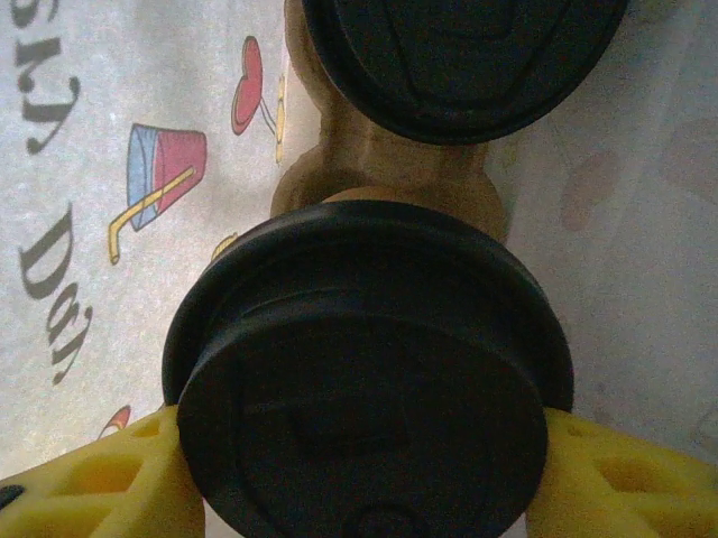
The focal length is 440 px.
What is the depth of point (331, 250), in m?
0.08
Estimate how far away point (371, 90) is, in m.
0.12
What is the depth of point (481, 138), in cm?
12.5
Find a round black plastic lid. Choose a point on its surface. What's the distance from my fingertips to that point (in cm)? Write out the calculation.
Where the fingertips would meet: pixel (367, 436), depth ~ 9.3 cm
Round black plastic lid: pixel (444, 72), depth ~ 11.5 cm
Ahead = object depth - fingertip depth = 11.5 - 9.3 = 2.2 cm
Right of the fingertips ~ 2.1 cm
Down from the fingertips ~ -8.8 cm
Straight-line distance = sqrt(ahead**2 + right**2 + down**2) = sqrt(2.2**2 + 2.1**2 + (-8.8)**2) = 9.3 cm
